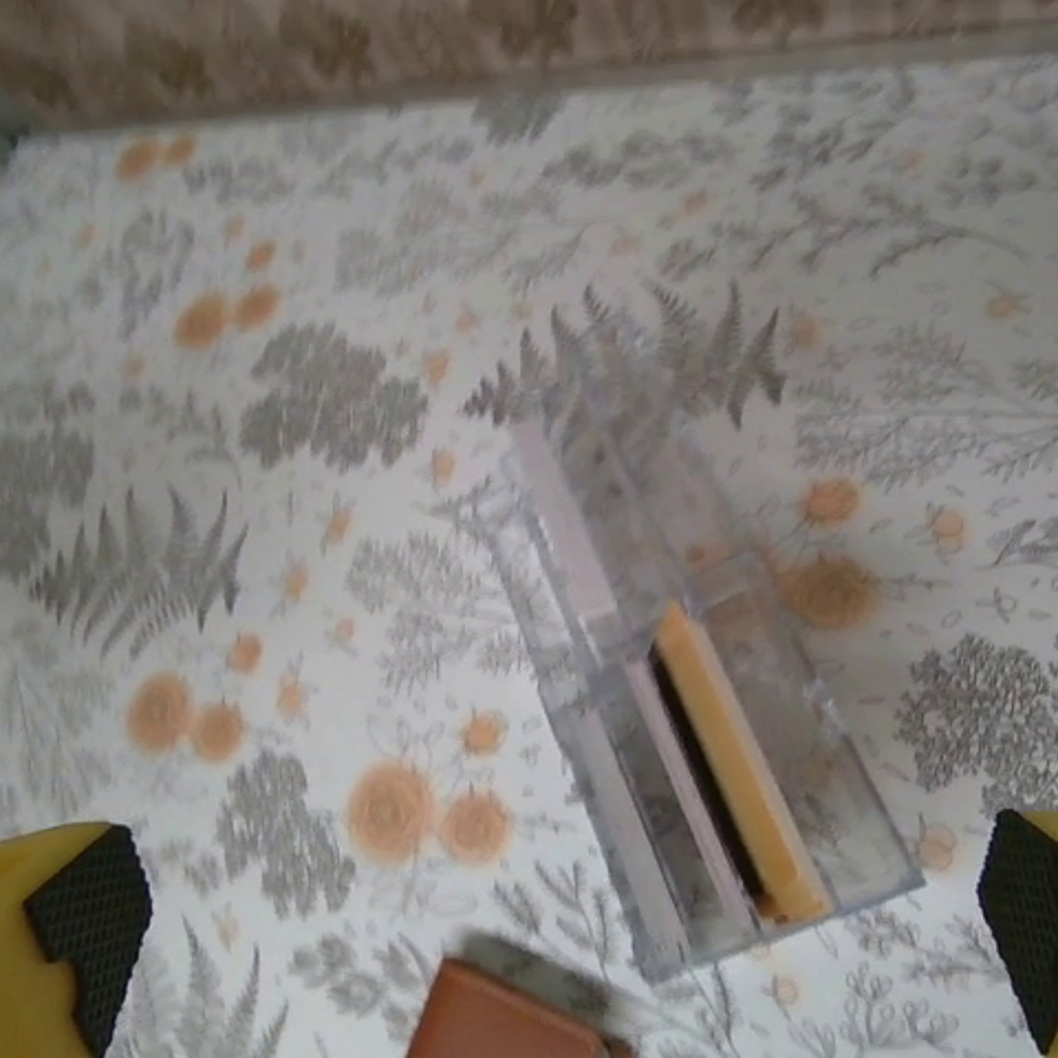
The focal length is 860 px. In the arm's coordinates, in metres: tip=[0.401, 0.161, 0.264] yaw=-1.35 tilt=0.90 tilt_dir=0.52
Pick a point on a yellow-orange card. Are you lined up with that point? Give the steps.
Yellow-orange card: at (737, 770)
Going straight down, the gripper lands at: (771, 876)
Error right in the picture: about -0.006 m
Error up in the picture: about 0.028 m
Picture right, in the arm's axes = (cos(yaw), sin(yaw)) = (cos(-1.35), sin(-1.35)) = (0.219, -0.976)
Picture up, in the arm's axes = (-sin(yaw), cos(yaw)) = (0.976, 0.219)
Move = error right * picture right + error up * picture up = -0.006 * (0.219, -0.976) + 0.028 * (0.976, 0.219) = (0.026, 0.012) m
New position = tip + move = (0.401, 0.161) + (0.026, 0.012) = (0.427, 0.173) m
Distance to move = sqrt(0.026^2 + 0.012^2) = 0.029 m
Lined up (within 0.02 m)? 0.029 >= 0.02, so no
